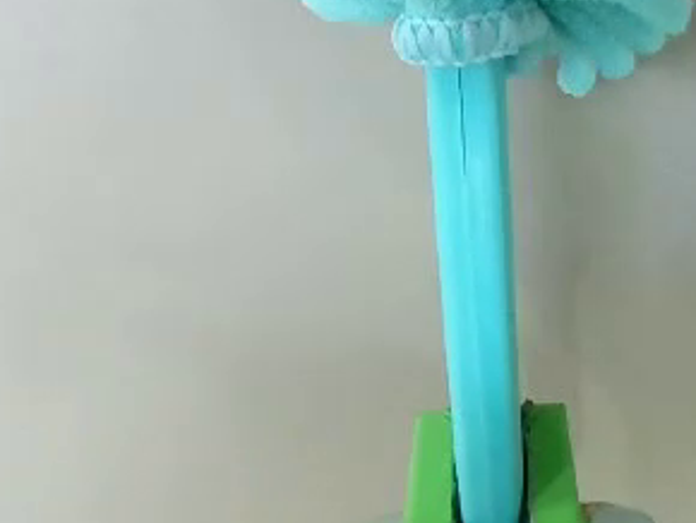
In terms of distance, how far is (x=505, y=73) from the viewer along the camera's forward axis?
12.5 cm

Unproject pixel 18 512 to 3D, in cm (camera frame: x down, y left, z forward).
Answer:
(9.6, 12.7, 30.8)

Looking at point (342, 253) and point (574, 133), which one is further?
point (342, 253)

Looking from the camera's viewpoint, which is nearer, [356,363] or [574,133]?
[574,133]

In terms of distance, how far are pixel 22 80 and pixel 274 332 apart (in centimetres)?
11.4

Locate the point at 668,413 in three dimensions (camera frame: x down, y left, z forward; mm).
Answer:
(35, -72, 187)

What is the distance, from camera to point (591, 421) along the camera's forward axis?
19.6 cm

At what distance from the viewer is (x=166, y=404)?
256mm

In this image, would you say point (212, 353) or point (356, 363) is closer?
point (356, 363)

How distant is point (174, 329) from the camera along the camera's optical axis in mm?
248

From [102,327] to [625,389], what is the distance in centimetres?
15.6

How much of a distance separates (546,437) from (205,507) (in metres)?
0.155

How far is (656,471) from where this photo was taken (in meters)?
0.192

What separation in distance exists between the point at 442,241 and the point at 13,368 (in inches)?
8.54

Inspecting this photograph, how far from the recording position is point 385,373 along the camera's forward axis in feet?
0.717

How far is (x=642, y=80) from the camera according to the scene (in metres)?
0.174

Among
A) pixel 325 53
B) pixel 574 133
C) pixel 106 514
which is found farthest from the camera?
pixel 106 514

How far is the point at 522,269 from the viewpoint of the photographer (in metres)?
0.196

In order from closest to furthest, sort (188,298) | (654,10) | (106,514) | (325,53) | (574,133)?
(654,10)
(574,133)
(325,53)
(188,298)
(106,514)

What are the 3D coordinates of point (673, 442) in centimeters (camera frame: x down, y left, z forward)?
(4.3, -7.4, 18.8)

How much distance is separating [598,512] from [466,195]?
0.162 ft

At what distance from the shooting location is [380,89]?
0.202m

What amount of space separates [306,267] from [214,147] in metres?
0.040
